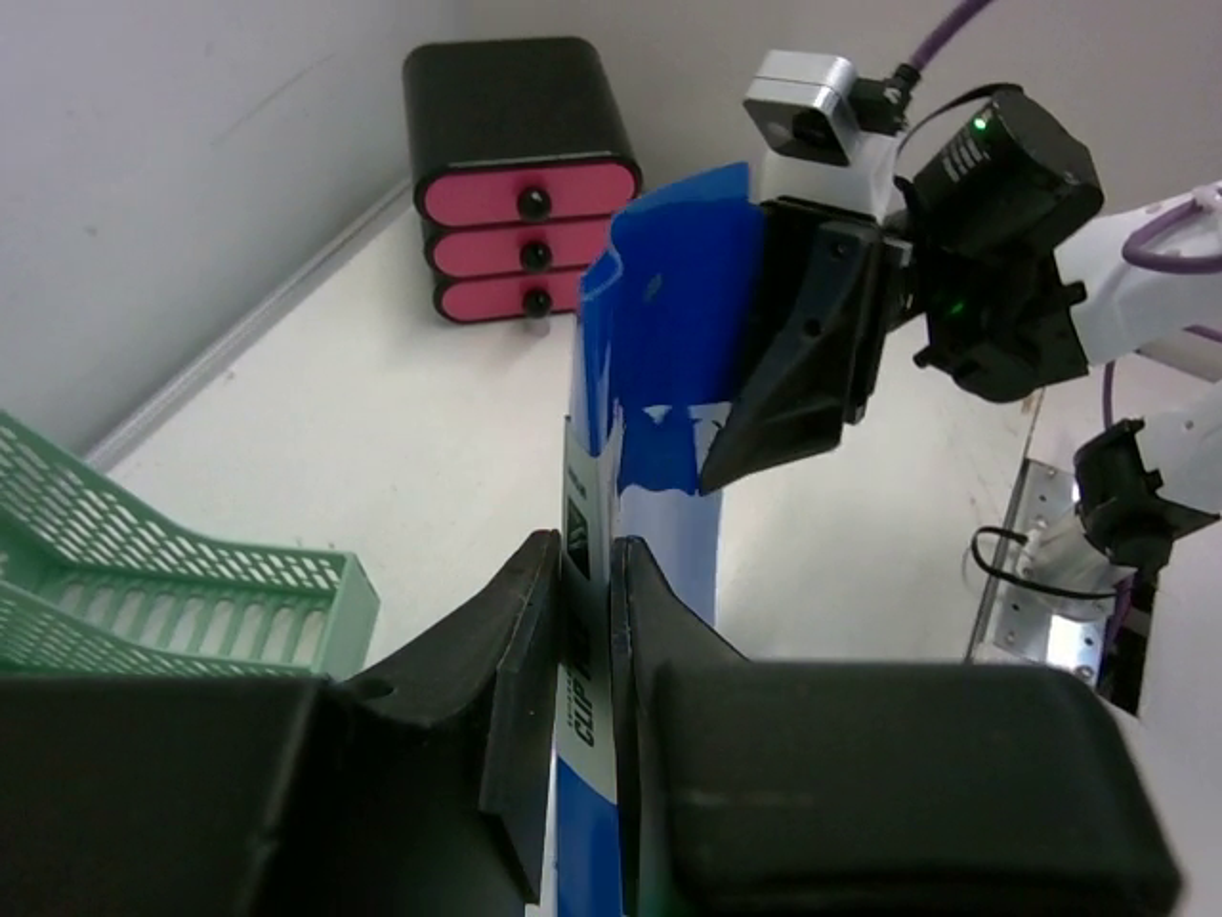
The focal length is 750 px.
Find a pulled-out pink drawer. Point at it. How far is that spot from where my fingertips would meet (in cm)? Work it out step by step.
Where the fingertips would meet: pixel (587, 550), depth ≈ 14.9 cm
Pulled-out pink drawer: pixel (548, 247), depth ≈ 68.9 cm
Ahead = object depth - fingertip depth = 68.9 - 14.9 = 54.0 cm
Right of the fingertips ≈ -5.7 cm
Down from the fingertips ≈ -22.0 cm
Straight-line distance = sqrt(ahead^2 + right^2 + down^2) = sqrt(54.0^2 + (-5.7)^2 + (-22.0)^2) = 58.6 cm
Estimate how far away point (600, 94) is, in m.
0.676
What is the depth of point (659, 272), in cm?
18.5
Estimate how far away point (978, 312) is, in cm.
37.4
